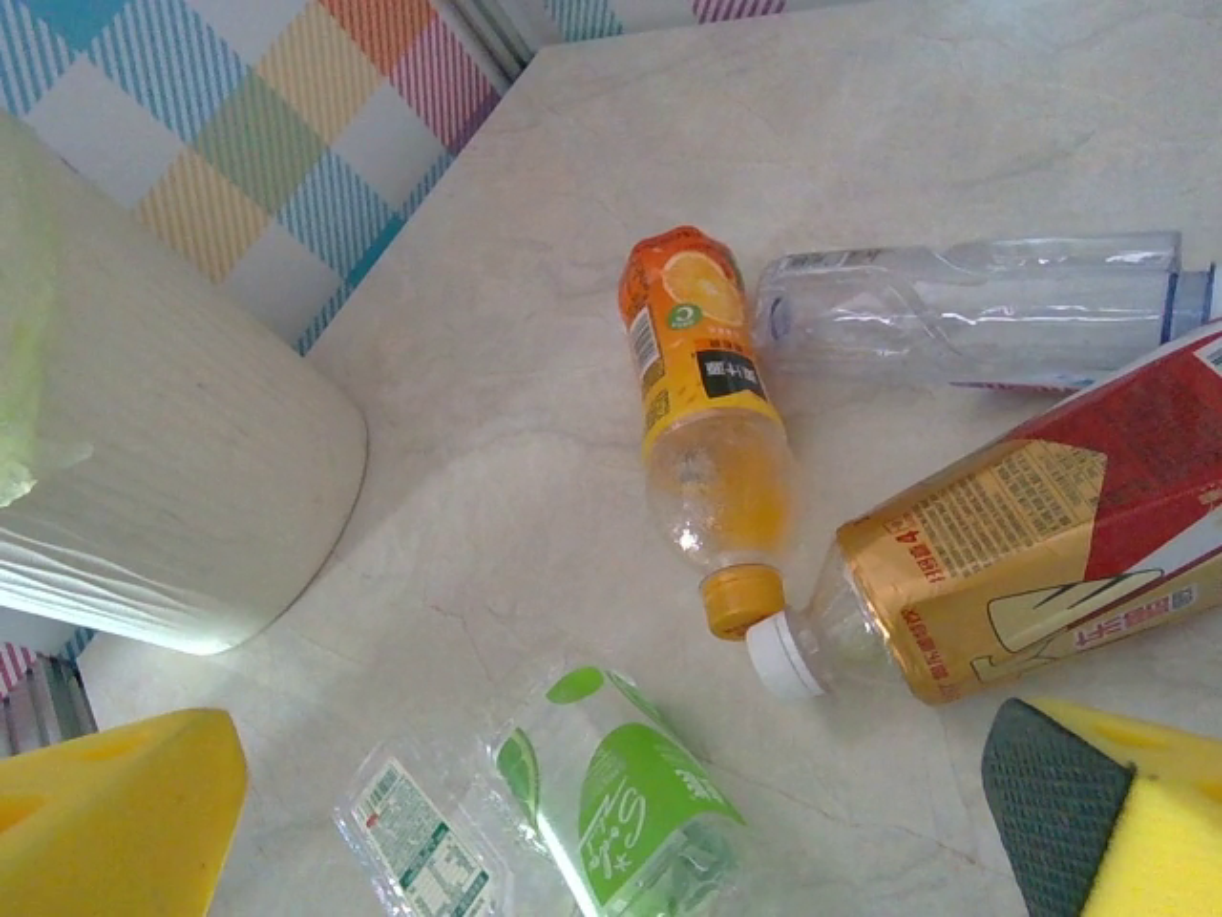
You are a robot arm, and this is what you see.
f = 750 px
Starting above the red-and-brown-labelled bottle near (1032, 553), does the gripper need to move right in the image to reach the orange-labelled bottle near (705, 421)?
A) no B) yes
A) no
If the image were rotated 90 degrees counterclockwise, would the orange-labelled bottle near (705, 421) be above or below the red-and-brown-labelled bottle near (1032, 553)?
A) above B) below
B) below
